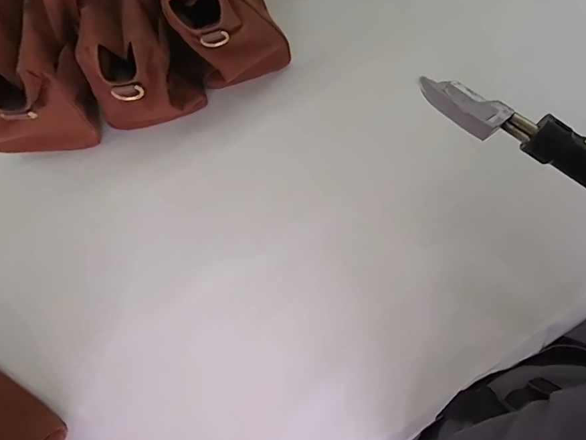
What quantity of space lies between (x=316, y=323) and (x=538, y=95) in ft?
1.518

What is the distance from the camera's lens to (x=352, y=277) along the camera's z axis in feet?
1.733

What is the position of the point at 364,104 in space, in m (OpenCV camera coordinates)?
(0.094, -0.148, 0.498)

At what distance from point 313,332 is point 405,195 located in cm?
21.7

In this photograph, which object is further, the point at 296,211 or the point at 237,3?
the point at 296,211

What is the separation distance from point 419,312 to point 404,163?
19.9 cm

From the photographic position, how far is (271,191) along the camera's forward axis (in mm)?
531

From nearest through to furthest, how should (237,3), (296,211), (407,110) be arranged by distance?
(237,3), (407,110), (296,211)

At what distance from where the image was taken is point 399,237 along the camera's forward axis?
52.2 centimetres

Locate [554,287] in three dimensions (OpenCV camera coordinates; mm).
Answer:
(321, 83, 443)

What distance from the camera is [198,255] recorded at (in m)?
0.502

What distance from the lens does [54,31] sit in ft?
1.425

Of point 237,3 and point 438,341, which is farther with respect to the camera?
point 438,341

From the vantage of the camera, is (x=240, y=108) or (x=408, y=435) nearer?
(x=408, y=435)

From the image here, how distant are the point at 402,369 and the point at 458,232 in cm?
19.2

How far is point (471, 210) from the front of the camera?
484 millimetres

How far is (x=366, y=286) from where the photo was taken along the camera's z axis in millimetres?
525

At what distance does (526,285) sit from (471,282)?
0.067m

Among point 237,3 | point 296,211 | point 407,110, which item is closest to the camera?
point 237,3

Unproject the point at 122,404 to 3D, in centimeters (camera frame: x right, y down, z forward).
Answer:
(-19.0, 21.1, 47.8)

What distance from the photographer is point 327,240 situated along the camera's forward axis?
535 millimetres

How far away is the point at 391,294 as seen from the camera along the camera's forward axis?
1.702 feet

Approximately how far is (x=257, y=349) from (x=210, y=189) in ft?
0.682
